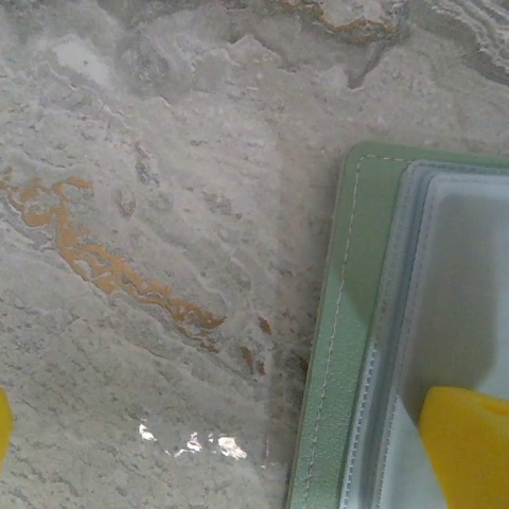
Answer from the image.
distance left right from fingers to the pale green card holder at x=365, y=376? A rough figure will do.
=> 35 millimeters to the right
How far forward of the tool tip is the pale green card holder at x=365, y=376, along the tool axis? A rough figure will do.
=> 7 millimeters
